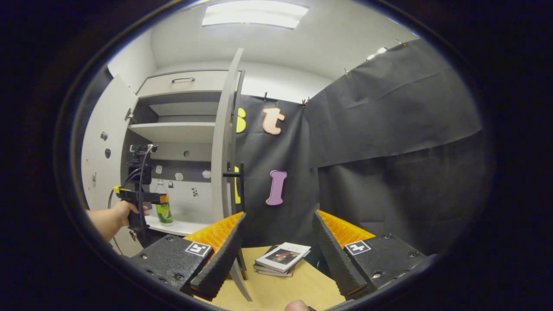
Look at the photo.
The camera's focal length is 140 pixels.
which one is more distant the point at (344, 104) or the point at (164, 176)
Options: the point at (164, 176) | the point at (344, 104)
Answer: the point at (344, 104)
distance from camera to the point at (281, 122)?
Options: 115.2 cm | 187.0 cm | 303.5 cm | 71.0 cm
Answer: 115.2 cm
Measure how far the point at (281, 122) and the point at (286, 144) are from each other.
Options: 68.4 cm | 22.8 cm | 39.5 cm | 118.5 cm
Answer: 22.8 cm
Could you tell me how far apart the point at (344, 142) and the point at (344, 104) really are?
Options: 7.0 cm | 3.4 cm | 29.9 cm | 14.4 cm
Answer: 29.9 cm
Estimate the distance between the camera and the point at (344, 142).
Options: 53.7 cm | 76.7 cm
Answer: 76.7 cm
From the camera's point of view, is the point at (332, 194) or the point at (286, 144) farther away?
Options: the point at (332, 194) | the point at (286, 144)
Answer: the point at (286, 144)
